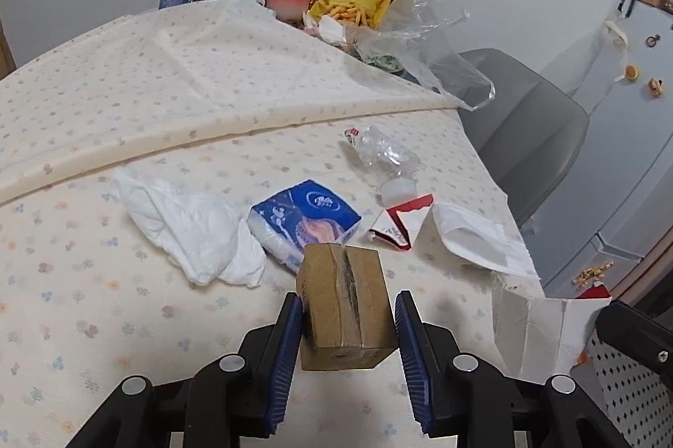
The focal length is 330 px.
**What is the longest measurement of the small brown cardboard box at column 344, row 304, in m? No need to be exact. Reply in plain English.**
Along its longest axis, the small brown cardboard box at column 344, row 304 measures 0.05 m.

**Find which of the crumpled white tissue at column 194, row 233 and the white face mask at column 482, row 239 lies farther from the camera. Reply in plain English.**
When the crumpled white tissue at column 194, row 233 and the white face mask at column 482, row 239 are compared by camera distance, the farther is the white face mask.

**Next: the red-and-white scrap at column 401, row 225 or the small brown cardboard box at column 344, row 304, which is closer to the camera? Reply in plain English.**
Out of the red-and-white scrap at column 401, row 225 and the small brown cardboard box at column 344, row 304, closest to the camera is the small brown cardboard box.

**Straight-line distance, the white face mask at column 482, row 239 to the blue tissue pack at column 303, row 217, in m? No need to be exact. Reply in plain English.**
Measured in 3D, the distance from the white face mask at column 482, row 239 to the blue tissue pack at column 303, row 217 is 0.13 m.

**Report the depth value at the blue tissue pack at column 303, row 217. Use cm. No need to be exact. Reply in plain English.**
From the lens, the blue tissue pack at column 303, row 217 is about 22 cm away.

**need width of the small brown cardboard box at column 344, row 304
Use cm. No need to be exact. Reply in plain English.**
The small brown cardboard box at column 344, row 304 measures 3 cm across.

